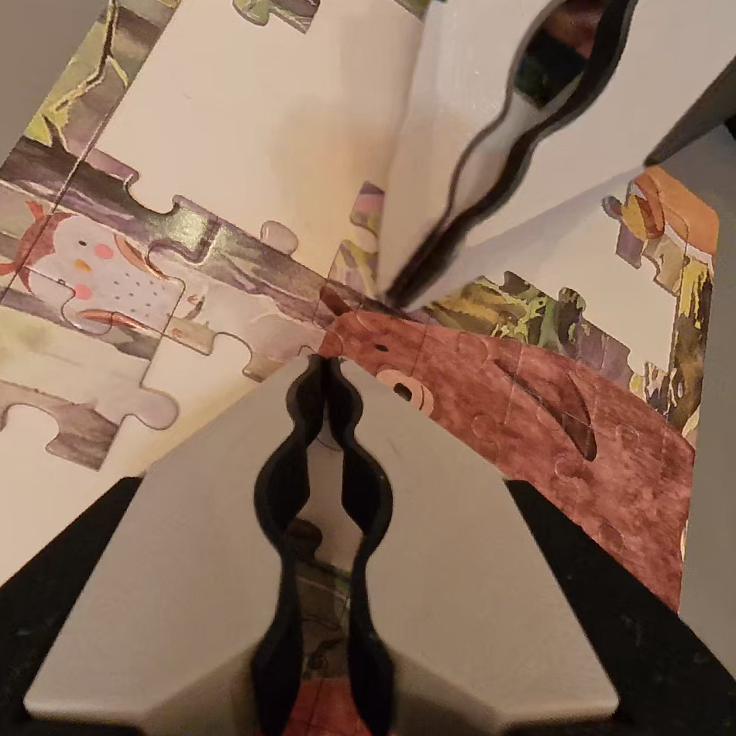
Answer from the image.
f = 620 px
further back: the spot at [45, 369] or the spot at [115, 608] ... the spot at [45, 369]
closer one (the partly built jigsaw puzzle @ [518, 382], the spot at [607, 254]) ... the partly built jigsaw puzzle @ [518, 382]
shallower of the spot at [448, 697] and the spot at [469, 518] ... the spot at [448, 697]
